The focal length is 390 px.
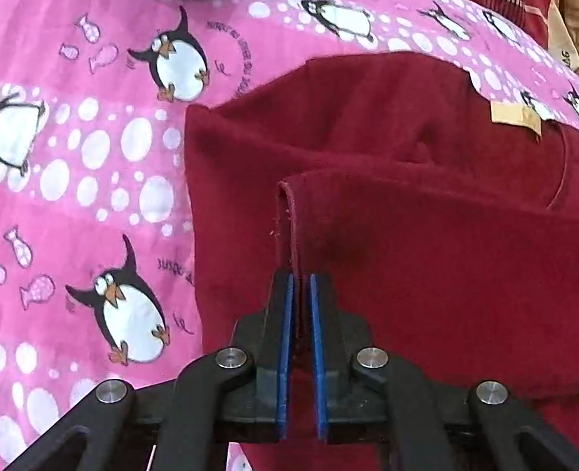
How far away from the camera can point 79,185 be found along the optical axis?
0.592ft

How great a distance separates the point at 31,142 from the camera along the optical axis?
7.02 inches

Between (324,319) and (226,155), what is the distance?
4.06 inches

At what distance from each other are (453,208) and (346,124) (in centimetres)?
7.9

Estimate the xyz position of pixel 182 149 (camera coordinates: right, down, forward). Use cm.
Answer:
(-5.8, -4.5, 19.6)

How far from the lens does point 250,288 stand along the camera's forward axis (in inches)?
6.17

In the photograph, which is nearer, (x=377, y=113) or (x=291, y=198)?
(x=291, y=198)

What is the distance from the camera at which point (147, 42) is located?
0.194 meters

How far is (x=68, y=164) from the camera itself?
182 mm

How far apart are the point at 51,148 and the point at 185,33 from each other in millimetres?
102

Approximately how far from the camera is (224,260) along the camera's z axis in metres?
0.163

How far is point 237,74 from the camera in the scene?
7.79 inches

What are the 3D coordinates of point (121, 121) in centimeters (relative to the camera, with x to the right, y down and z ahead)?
(-9.3, -6.0, 19.1)

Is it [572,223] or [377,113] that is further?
[377,113]

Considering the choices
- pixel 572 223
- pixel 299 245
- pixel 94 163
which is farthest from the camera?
pixel 94 163

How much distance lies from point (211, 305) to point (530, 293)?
14.0 cm

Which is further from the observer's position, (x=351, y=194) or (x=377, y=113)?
(x=377, y=113)

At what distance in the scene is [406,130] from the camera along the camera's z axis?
189mm

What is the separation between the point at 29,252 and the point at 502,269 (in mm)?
221

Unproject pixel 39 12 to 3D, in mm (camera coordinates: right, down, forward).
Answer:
(-169, -139, 182)

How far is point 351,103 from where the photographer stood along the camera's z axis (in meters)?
0.194

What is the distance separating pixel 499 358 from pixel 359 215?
88 millimetres

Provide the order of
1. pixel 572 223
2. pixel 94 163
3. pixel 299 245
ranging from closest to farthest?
pixel 299 245 < pixel 572 223 < pixel 94 163
